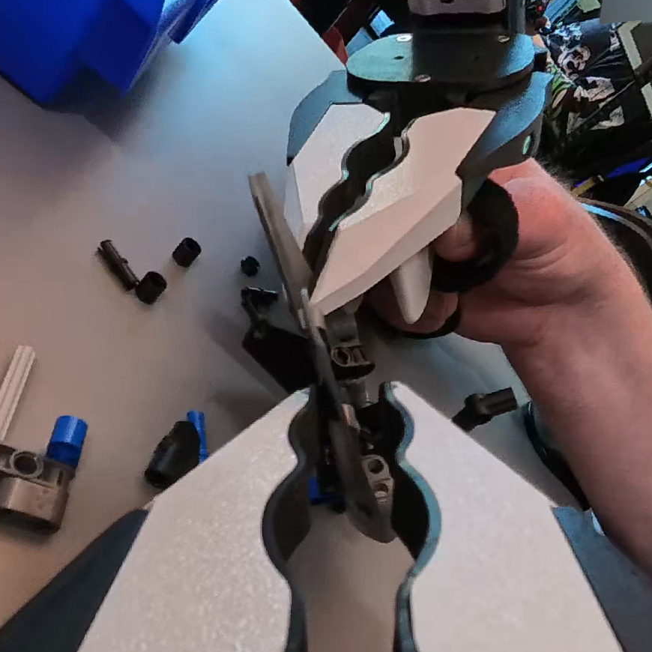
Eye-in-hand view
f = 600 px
- how much deeper in the frame is the point at x=118, y=360 than the grey lego assembly located at x=354, y=469
Use inches.
= 1.5
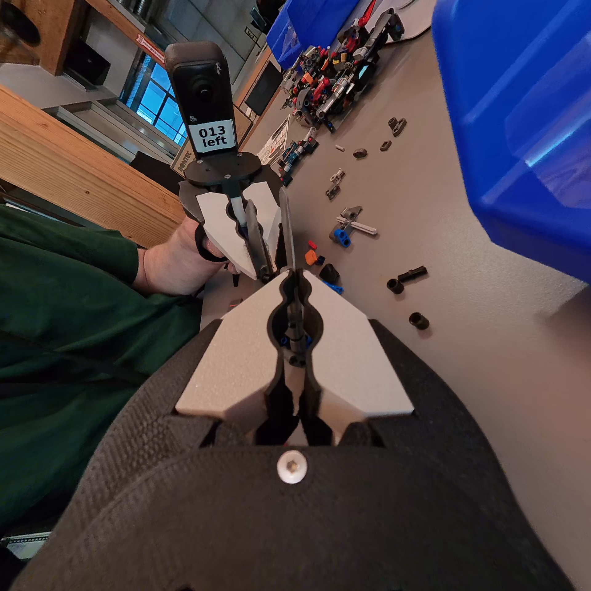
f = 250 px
- how much deeper in the frame is the point at x=41, y=531 than the grey lego assembly located at x=295, y=326
Use inches.
= 6.2
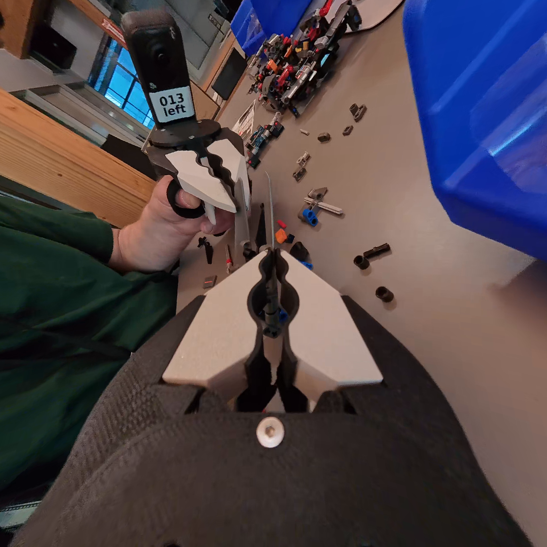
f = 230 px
- how much deeper in the frame is the point at x=63, y=291 than the point at x=163, y=103
Use inches.
= 3.4
